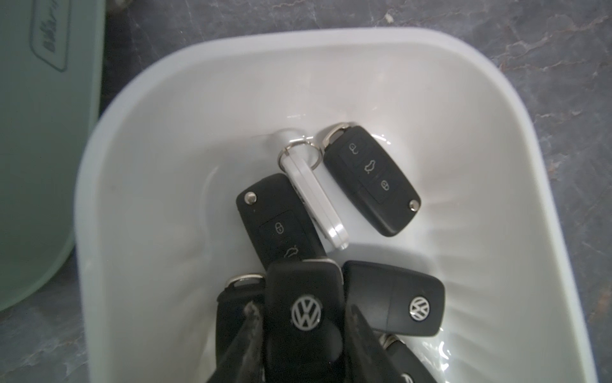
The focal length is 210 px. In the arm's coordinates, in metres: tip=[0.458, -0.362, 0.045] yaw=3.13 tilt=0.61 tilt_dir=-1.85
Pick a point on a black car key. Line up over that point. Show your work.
Black car key: at (304, 314)
Going straight down, the gripper lands at: (303, 314)
Gap right in the image ≈ -0.002 m
Gap up in the image ≈ 0.004 m
Image right, in the arm's axes = (cos(yaw), sin(yaw)) = (cos(3.13), sin(3.13)) = (-1.000, 0.012)
Image up, in the arm's axes = (-sin(yaw), cos(yaw)) = (-0.012, -1.000)
Move = gap right × image right + gap up × image up = -0.002 × (-1.000, 0.012) + 0.004 × (-0.012, -1.000) = (0.002, -0.004) m
Goal = tip + move = (0.458, -0.362) + (0.002, -0.004) = (0.460, -0.366) m
Length of the move = √(0.002² + (-0.004)²) = 0.004 m
Already lined up (within 0.02 m)? 0.004 < 0.02, so yes
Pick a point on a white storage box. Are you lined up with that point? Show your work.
White storage box: at (298, 38)
Going straight down, the gripper lands at: (303, 314)
Gap right in the image ≈ -0.007 m
Gap up in the image ≈ 0.099 m
Image right, in the arm's axes = (cos(yaw), sin(yaw)) = (cos(3.13), sin(3.13)) = (-1.000, 0.012)
Image up, in the arm's axes = (-sin(yaw), cos(yaw)) = (-0.012, -1.000)
Move = gap right × image right + gap up × image up = -0.007 × (-1.000, 0.012) + 0.099 × (-0.012, -1.000) = (0.006, -0.099) m
Goal = tip + move = (0.458, -0.362) + (0.006, -0.099) = (0.464, -0.461) m
Length of the move = √(0.006² + (-0.099)²) = 0.099 m
Lined up (within 0.02 m)? 0.099 ≥ 0.02, so no
